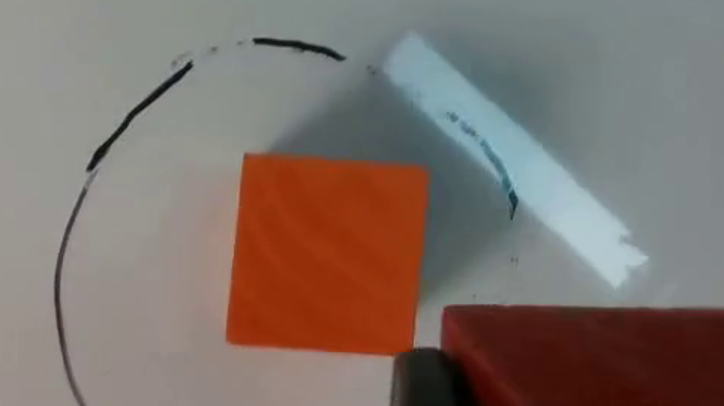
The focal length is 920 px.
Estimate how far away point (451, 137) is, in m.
0.290
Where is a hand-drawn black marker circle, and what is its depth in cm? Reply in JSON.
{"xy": [294, 45], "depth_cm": 29.0}
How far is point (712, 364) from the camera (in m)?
0.103
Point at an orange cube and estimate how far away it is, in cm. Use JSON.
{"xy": [327, 255], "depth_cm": 23.1}
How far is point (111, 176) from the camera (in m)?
0.282
